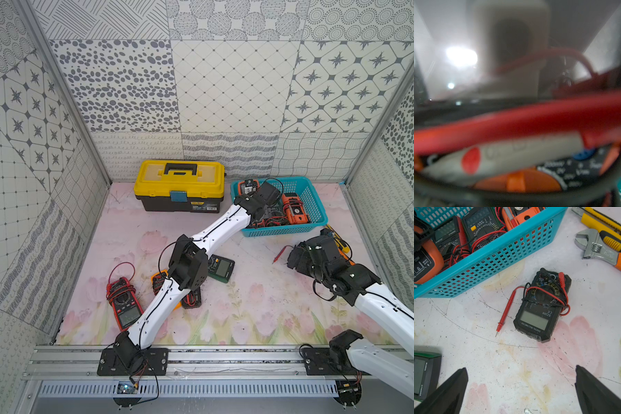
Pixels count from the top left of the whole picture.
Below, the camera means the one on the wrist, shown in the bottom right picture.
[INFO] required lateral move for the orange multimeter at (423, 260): left
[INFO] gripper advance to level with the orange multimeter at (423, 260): 5.8in
